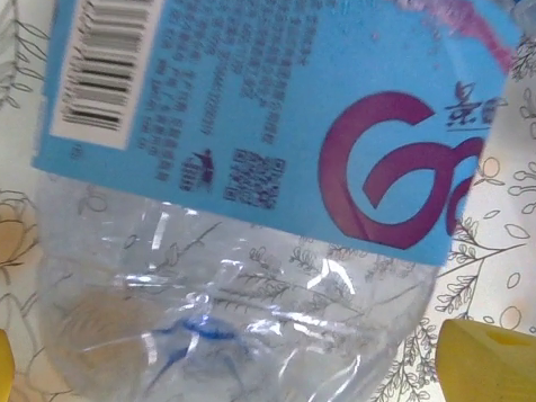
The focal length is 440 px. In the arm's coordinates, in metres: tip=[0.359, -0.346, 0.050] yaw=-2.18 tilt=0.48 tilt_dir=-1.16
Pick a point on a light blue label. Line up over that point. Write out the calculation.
Light blue label: at (265, 107)
Where the gripper would land: (191, 303)
Offset right in the image ≈ 0.004 m
Offset up in the image ≈ 0.049 m
Image right, in the arm's axes = (cos(yaw), sin(yaw)) = (cos(-2.18), sin(-2.18)) = (-0.572, -0.820)
Image up, in the arm's axes = (-sin(yaw), cos(yaw)) = (0.820, -0.572)
Move = offset right × image right + offset up × image up = 0.004 × (-0.572, -0.820) + 0.049 × (0.820, -0.572) = (0.038, -0.031) m
Goal = tip + move = (0.359, -0.346) + (0.038, -0.031) = (0.397, -0.377) m
Distance to move = √(0.038² + (-0.031)²) = 0.049 m
Already lined up (within 0.02 m)? 0.049 ≥ 0.02, so no
